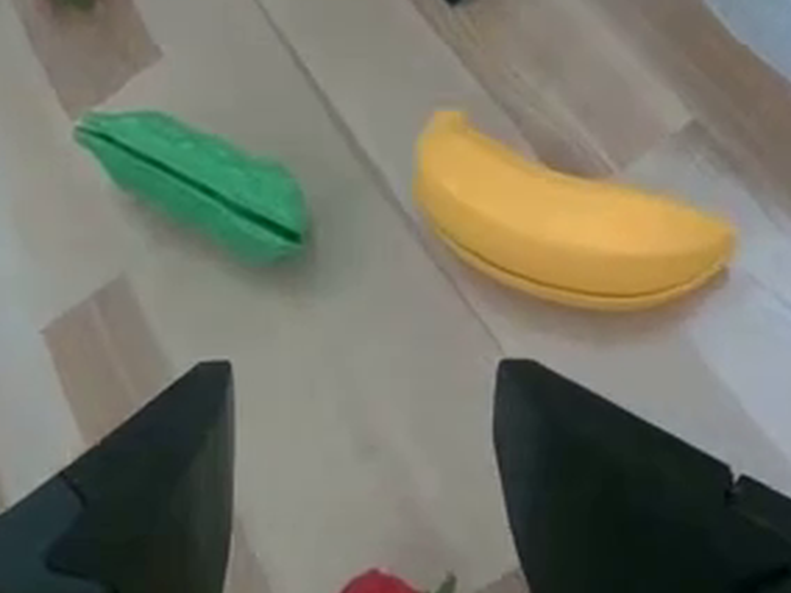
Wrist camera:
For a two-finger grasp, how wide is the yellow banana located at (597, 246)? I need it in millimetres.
34 millimetres
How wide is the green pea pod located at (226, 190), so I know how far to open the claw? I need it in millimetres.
30 millimetres
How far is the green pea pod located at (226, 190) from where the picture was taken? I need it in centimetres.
29.2 centimetres
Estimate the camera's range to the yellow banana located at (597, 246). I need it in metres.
0.241 metres
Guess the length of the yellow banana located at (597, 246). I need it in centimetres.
8.5 centimetres
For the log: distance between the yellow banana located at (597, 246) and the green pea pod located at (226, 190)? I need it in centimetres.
11.5 centimetres
